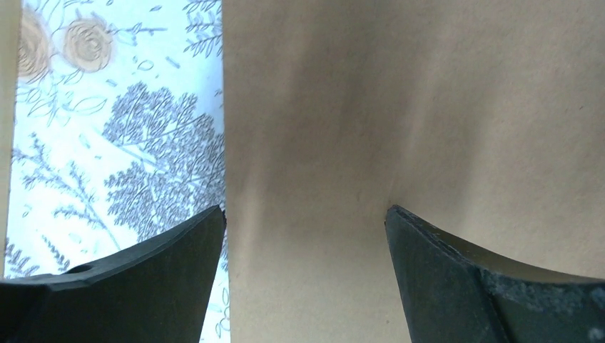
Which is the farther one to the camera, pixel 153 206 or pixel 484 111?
pixel 153 206

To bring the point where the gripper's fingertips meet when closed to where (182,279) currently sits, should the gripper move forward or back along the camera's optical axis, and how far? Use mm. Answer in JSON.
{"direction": "back", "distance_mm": 49}

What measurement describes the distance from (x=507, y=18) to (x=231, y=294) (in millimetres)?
191

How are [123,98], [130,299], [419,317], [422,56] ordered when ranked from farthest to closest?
[123,98], [422,56], [419,317], [130,299]

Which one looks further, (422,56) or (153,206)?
(153,206)

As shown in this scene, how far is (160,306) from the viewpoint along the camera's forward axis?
8.5 cm

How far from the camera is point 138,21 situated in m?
0.154

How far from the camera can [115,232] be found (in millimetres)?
178

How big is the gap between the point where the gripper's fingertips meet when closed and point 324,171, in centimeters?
2.3

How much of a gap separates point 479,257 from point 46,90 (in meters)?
0.218

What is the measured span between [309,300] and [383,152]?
8.9cm

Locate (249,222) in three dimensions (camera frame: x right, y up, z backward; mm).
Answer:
(-30, -25, -164)

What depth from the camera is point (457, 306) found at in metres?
0.078

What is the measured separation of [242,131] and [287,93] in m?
0.030

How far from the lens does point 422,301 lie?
0.102 meters

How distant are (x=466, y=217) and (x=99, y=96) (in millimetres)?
199

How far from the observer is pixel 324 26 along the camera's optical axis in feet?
0.463

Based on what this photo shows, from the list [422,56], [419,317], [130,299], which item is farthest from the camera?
[422,56]

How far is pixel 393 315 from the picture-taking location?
163mm

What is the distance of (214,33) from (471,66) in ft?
0.396

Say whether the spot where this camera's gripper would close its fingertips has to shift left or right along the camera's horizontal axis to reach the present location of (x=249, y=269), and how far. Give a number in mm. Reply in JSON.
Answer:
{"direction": "left", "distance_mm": 30}

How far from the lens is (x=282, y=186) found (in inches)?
6.23

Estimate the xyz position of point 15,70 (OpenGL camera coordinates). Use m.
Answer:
(-0.159, 0.057, -0.167)

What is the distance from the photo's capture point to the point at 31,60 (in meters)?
0.165

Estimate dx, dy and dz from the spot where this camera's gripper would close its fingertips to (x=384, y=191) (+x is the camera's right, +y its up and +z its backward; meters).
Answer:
(0.039, 0.010, -0.002)

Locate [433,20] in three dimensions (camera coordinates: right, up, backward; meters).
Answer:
(0.056, 0.068, -0.135)
